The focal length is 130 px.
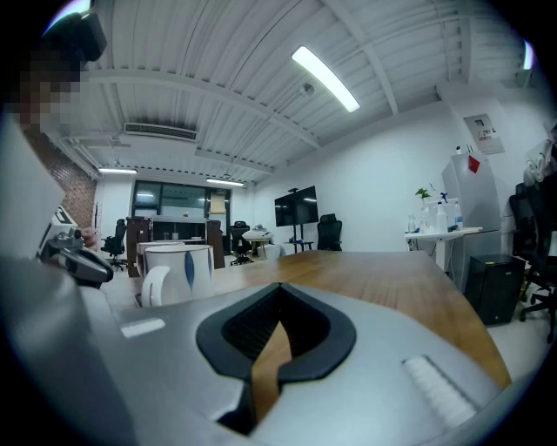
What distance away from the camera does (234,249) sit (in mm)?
3375

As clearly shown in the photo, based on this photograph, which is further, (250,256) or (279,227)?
(279,227)

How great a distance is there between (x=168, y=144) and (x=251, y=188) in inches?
131.78

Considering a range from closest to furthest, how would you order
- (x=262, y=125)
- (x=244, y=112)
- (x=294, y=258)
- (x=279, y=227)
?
(x=294, y=258)
(x=244, y=112)
(x=262, y=125)
(x=279, y=227)

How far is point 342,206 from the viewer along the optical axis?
2.406 m

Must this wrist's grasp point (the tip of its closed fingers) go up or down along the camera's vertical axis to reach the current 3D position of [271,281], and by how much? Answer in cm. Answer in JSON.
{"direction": "down", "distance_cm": 10.7}

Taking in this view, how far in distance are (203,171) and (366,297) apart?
4943 millimetres

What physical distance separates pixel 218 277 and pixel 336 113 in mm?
2931

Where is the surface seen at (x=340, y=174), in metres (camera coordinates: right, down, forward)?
(1.196, -0.894, 2.436)

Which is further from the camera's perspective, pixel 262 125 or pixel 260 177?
pixel 260 177

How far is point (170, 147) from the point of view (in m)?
1.955

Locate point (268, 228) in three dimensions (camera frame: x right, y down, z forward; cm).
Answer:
(-42.0, 31.6, 423.8)

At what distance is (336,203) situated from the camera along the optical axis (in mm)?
2504

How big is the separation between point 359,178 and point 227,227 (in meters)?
4.450

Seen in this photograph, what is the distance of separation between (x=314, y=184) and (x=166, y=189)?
186.98 inches

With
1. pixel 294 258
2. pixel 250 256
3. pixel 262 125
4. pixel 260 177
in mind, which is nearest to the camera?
pixel 294 258

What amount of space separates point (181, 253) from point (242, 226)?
3252 mm

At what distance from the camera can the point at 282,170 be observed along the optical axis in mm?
3845

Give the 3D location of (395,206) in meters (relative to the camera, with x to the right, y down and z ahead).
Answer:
(1.788, -0.189, 1.666)

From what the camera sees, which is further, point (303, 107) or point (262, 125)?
point (262, 125)

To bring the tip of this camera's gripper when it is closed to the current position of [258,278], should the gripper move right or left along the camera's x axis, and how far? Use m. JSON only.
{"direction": "left", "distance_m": 0.057}

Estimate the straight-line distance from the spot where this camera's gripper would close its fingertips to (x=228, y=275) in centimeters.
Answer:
30.9

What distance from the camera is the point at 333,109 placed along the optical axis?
185.3cm

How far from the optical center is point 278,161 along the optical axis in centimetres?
375.8

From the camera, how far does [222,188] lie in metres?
4.727

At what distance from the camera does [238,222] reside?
3383mm

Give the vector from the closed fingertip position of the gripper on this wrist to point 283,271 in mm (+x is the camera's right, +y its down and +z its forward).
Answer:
(13, 111, 286)
